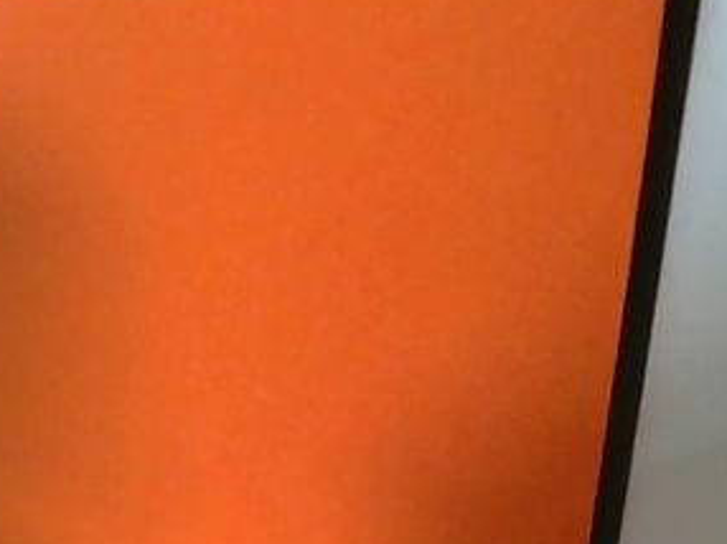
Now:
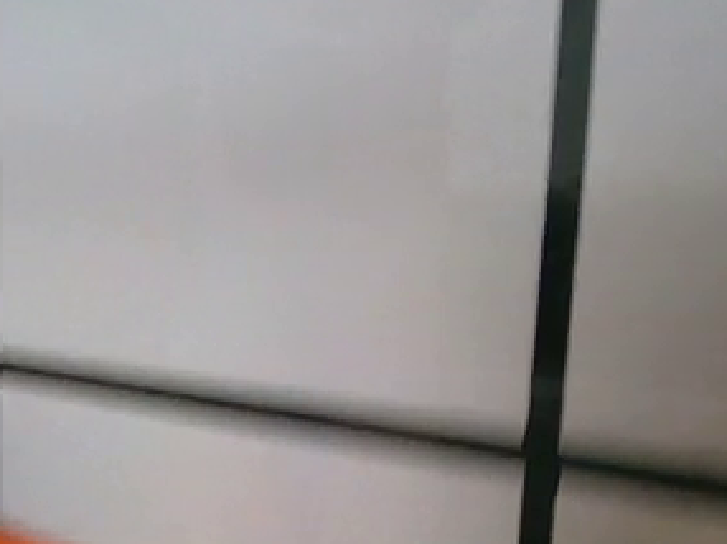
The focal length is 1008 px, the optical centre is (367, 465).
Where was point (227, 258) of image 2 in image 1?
out of view
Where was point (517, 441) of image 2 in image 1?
out of view
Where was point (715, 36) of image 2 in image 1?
out of view
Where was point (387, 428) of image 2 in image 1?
out of view
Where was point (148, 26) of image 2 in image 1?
out of view
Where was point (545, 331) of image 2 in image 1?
out of view
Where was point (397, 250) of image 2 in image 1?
out of view
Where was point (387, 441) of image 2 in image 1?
out of view
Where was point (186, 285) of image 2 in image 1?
out of view
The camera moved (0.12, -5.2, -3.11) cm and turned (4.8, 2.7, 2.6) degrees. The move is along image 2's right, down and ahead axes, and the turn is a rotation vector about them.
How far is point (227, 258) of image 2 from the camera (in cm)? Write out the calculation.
Match in image 1: out of view, so can't triangulate
Estimated depth ≈ 12.4 cm
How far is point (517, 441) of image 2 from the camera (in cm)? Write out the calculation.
Match in image 1: out of view, so can't triangulate
Estimated depth ≈ 10.1 cm
